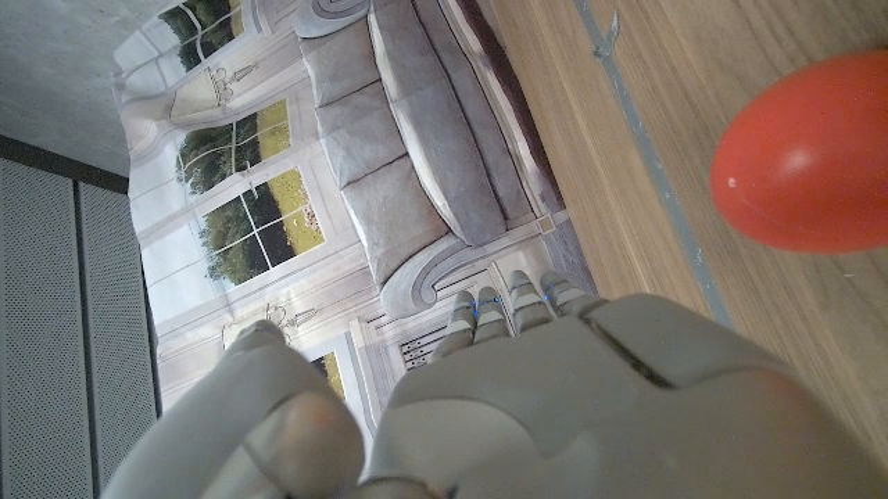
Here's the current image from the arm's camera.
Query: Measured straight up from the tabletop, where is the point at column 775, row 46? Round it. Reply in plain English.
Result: It's 0 cm up.
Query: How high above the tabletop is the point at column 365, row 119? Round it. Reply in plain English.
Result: Its height is 28 cm.
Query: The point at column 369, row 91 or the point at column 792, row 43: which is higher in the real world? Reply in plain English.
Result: The point at column 369, row 91 is higher.
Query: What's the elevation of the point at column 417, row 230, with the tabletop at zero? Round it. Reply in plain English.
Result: Its height is 24 cm.
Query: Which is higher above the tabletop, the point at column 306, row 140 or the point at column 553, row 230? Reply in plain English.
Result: It's the point at column 306, row 140.
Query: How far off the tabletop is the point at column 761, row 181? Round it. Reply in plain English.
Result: It's 5 cm up.
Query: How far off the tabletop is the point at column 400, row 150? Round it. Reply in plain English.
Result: Its height is 23 cm.
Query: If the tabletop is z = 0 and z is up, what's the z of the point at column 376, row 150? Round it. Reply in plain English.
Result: It's 27 cm up.
